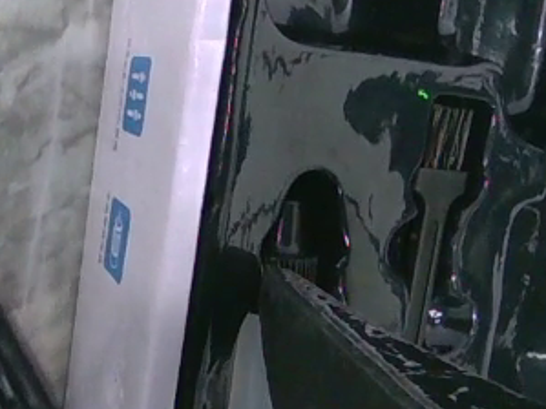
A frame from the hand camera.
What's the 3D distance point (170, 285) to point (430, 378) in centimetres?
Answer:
5.6
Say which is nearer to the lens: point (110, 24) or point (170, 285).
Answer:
point (170, 285)
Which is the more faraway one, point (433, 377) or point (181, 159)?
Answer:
point (181, 159)
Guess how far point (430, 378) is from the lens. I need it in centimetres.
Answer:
9.8
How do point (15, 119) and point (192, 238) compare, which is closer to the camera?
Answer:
point (192, 238)
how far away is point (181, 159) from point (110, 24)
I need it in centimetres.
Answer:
6.1
